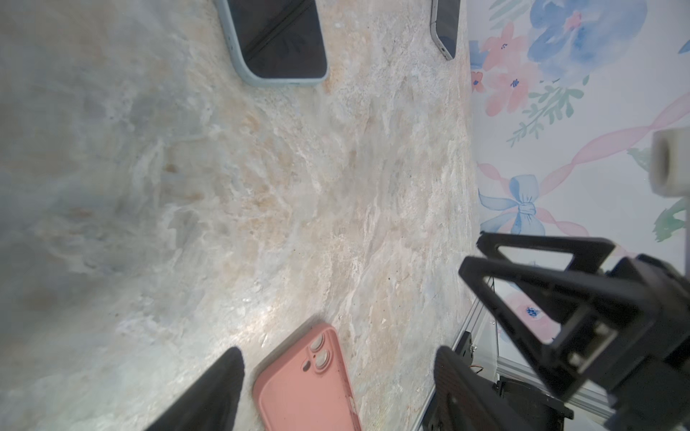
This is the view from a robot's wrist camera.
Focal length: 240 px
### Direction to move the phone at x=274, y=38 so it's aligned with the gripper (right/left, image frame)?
right

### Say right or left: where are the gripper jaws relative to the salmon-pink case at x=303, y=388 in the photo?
right

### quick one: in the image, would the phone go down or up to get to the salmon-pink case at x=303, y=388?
down

